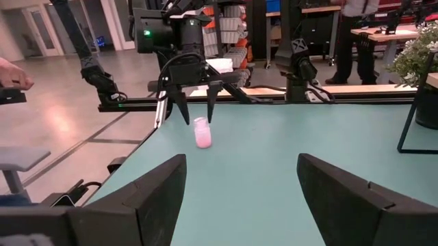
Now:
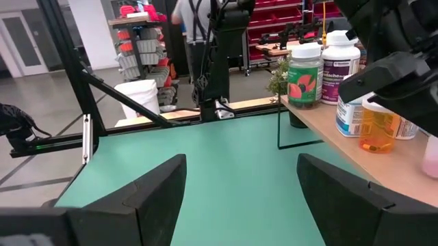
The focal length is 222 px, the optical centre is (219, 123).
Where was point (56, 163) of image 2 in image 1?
[136, 127]
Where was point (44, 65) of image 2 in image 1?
[136, 41]
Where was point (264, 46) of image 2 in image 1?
[362, 30]
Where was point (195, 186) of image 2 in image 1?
[276, 177]
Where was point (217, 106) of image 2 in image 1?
[308, 86]
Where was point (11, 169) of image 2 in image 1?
[105, 124]
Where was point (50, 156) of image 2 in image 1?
[133, 120]
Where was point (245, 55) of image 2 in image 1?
[333, 41]
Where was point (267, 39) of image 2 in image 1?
[369, 21]
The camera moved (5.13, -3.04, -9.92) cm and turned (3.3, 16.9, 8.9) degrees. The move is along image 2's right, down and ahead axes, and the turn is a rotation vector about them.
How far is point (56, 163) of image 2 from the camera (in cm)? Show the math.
Match in image 1: (136, 127)
Lens distortion: small
Without the rotation = (136, 127) rotated by (-3.3, -16.9, -8.9) degrees = (52, 163)
Parallax in x = 52 − 56 = -4 px, too small to triangulate
Depth by eye ≈ 221.6 cm
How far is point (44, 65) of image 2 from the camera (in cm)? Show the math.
Match in image 1: (136, 41)
Lens distortion: small
Without the rotation = (136, 41) rotated by (-3.3, -16.9, -8.9) degrees = (38, 63)
Parallax in x = 38 − 44 = -6 px, too small to triangulate
Depth by eye ≈ 469.1 cm
